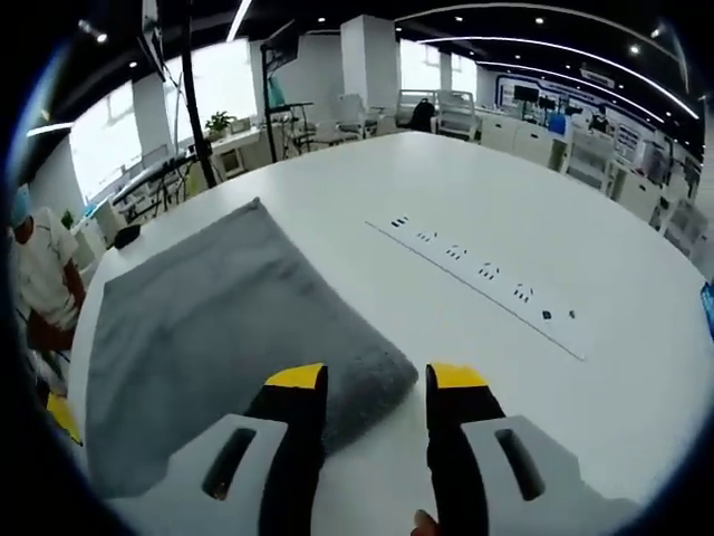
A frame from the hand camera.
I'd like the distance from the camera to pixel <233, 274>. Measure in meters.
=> Around 0.234 meters.
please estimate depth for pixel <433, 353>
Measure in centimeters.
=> It's 15.5 centimeters away.
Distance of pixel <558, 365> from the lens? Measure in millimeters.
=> It's 126 millimeters away.
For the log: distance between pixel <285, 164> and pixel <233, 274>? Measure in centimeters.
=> I get 43.5 centimeters.
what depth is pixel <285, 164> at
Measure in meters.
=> That's 0.566 meters.
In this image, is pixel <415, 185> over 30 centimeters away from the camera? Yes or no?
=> yes
